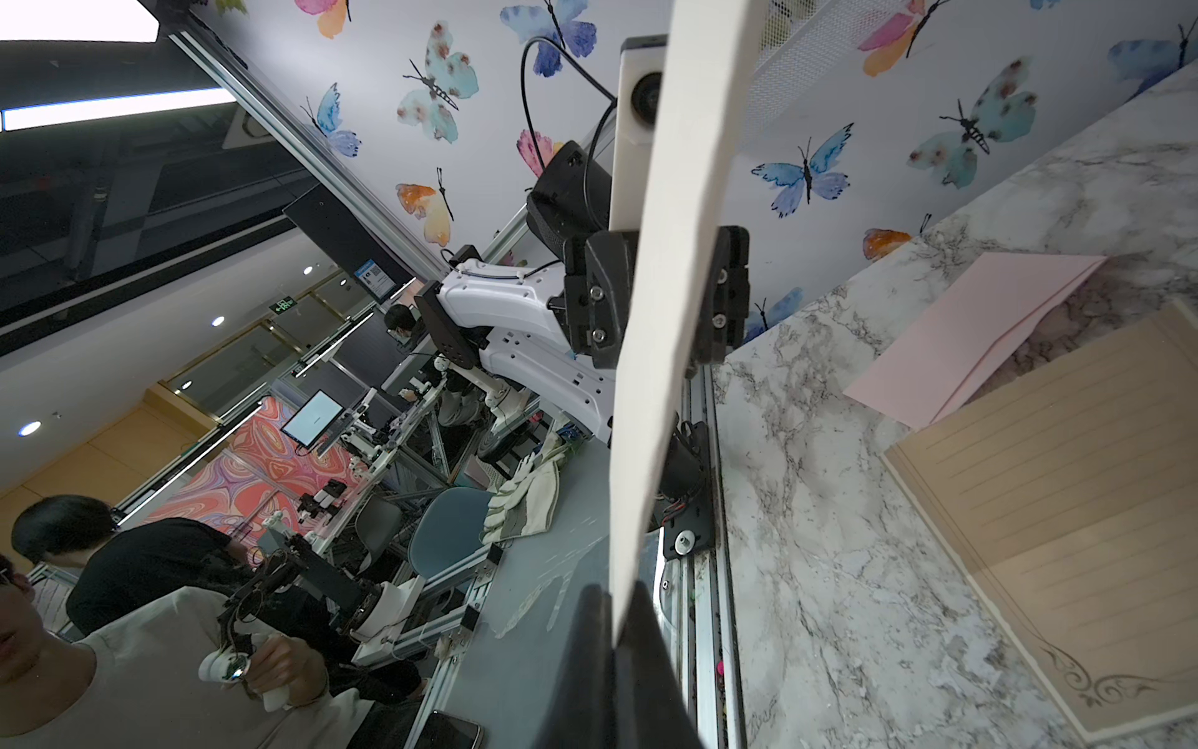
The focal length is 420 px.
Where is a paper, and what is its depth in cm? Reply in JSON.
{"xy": [933, 367], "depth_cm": 43.4}
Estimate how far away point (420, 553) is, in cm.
130.1
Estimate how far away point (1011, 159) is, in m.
0.588
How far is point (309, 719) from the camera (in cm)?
84.5
